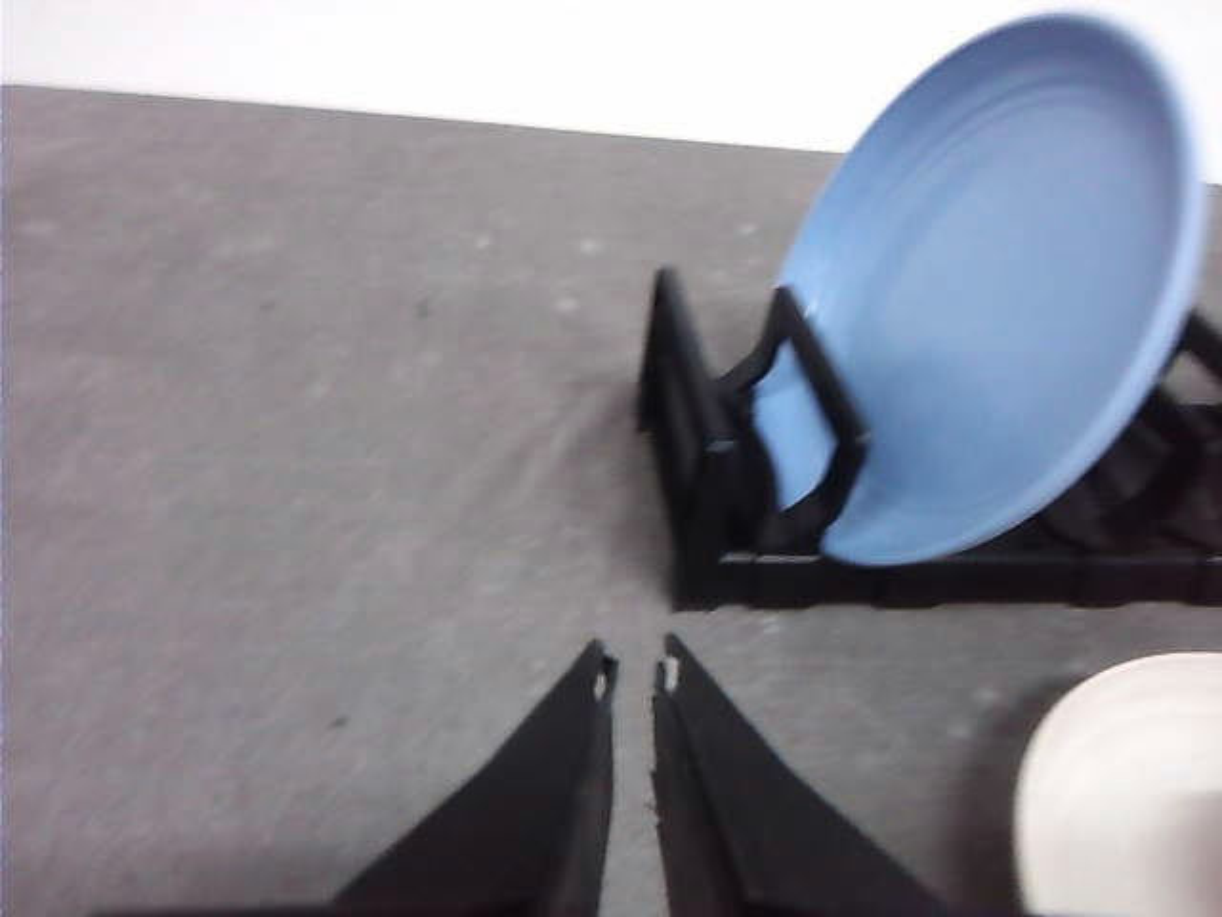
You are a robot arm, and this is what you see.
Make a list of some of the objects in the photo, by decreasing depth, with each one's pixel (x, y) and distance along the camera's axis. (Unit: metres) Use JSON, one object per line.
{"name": "black dish rack", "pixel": [1144, 522], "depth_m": 0.334}
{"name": "blue plate", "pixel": [1001, 270], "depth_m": 0.318}
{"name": "white plate", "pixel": [1119, 793], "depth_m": 0.279}

